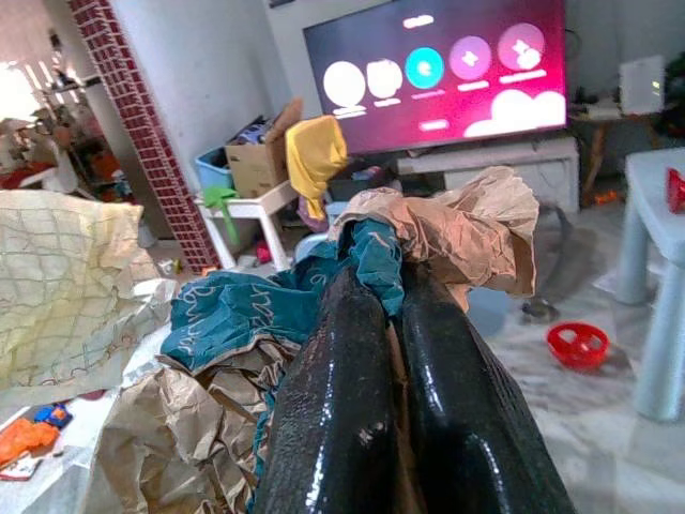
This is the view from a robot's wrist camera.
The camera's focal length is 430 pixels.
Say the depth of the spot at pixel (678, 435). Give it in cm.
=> 96.0 cm.
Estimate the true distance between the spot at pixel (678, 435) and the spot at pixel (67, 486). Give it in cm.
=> 162.6 cm.
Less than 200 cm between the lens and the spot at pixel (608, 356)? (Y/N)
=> Y.
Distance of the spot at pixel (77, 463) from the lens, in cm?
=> 137.3 cm.
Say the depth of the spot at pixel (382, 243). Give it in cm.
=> 8.7 cm.
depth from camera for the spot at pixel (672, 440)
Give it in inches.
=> 37.5 in.
